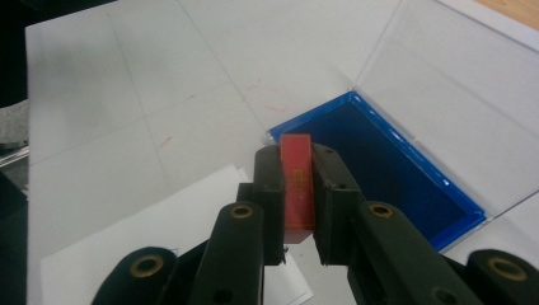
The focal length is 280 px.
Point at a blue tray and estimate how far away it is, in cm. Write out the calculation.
Pixel: (399, 179)
Edge pixels: (309, 112), (476, 225)
Size in pixels = sqrt((476 - 309)^2 + (225 - 112)^2) = 202 px
True size: about 13.4 cm
Depth = focal length * true size / size in pixels = 280 * 13.4 / 202 = 18.6 cm
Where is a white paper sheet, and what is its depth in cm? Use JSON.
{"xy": [170, 225], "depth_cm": 19.9}
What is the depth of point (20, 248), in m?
0.23
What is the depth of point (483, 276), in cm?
5.4
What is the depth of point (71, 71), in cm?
31.1
